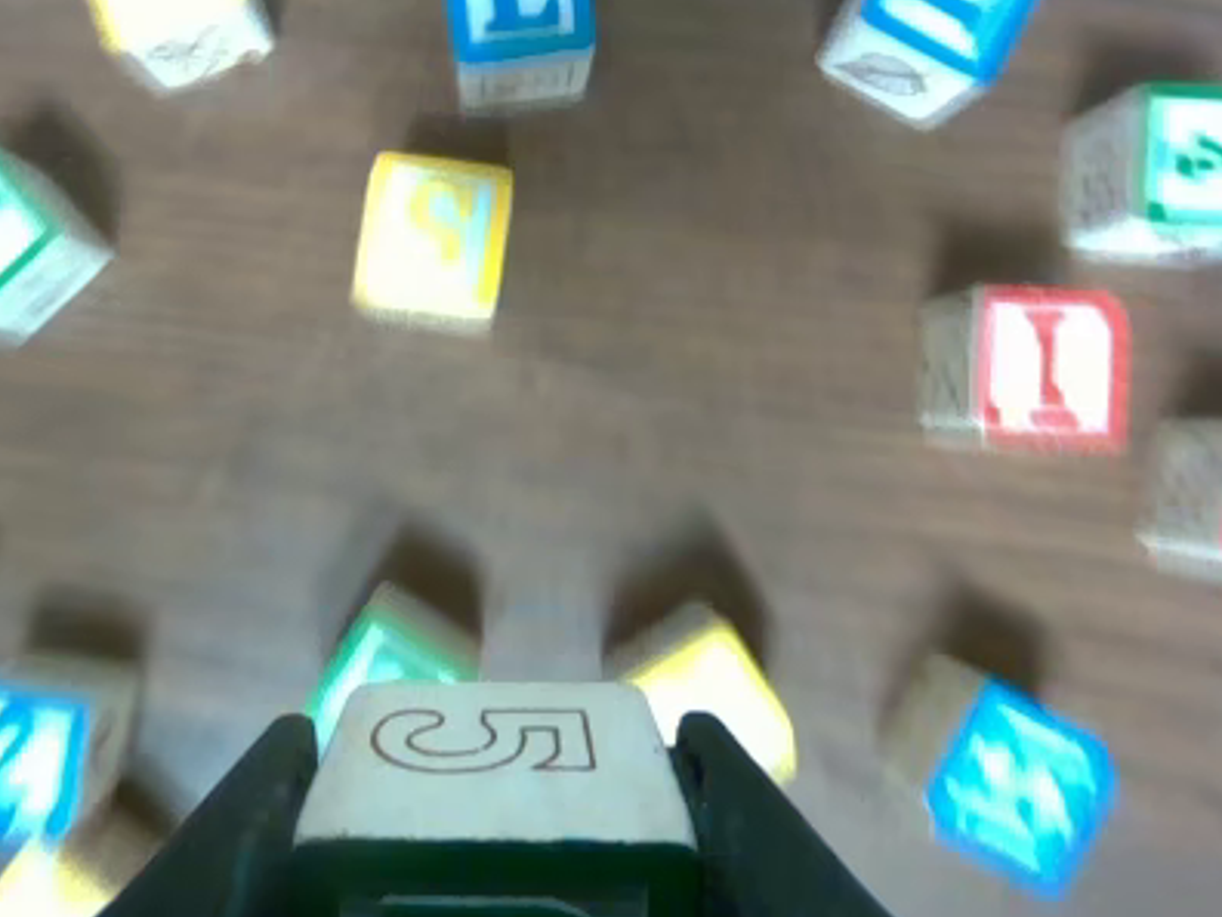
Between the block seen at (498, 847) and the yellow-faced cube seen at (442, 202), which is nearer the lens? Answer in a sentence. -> The nearer to the camera, of the yellow-faced cube seen at (442, 202) and the block seen at (498, 847), is the block.
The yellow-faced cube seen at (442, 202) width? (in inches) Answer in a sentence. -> Width-wise, the yellow-faced cube seen at (442, 202) comes in at 1.2in.
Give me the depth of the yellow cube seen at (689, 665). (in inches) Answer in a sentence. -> The distance from the camera to the yellow cube seen at (689, 665) comes out to 8.3in.
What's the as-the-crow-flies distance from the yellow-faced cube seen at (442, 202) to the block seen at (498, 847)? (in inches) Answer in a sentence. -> From the yellow-faced cube seen at (442, 202) to the block seen at (498, 847) it is 6.3in.
